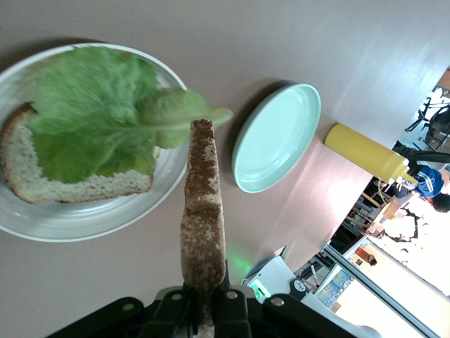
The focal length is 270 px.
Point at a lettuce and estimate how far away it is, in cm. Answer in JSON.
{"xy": [100, 103], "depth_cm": 21.8}
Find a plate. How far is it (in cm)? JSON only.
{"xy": [275, 135], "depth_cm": 46.7}
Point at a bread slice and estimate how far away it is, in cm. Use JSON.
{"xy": [33, 188], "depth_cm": 23.1}
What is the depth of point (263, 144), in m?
0.455
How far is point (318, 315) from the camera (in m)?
0.102
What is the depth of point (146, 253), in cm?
41.5
